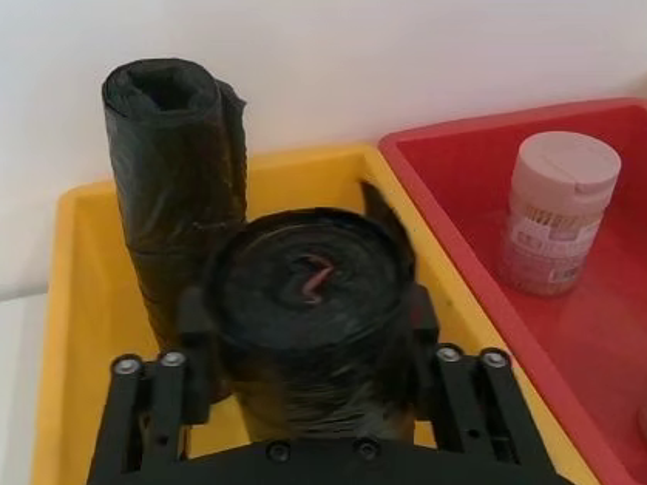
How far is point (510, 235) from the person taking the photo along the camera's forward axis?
0.36m

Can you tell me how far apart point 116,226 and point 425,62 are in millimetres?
204

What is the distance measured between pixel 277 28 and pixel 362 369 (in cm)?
22.3

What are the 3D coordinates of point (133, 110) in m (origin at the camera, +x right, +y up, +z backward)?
(-0.067, 0.046, -0.211)

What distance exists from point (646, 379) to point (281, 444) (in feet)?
0.91

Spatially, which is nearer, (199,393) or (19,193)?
(199,393)

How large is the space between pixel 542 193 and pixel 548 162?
1.7 centimetres

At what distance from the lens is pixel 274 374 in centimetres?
14.3

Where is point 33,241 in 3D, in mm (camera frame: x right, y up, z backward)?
(-174, 0, -354)

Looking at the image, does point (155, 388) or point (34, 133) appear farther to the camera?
point (34, 133)

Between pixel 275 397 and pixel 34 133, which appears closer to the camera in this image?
pixel 275 397

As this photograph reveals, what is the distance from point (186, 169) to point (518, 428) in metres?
0.14

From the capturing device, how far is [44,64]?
290mm

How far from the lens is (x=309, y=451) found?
0.12 meters

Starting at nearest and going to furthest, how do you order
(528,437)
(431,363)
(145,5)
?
(528,437)
(431,363)
(145,5)

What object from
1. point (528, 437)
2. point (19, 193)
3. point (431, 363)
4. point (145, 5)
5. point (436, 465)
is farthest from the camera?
point (19, 193)

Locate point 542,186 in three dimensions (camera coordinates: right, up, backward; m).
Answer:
(0.115, 0.029, -0.326)

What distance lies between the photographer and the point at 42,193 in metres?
0.34

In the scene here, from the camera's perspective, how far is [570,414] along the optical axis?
0.22 meters

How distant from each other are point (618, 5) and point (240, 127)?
0.29m

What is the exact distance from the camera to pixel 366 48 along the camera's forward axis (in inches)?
13.44

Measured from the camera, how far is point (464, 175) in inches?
15.78

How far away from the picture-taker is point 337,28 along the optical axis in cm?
32.8
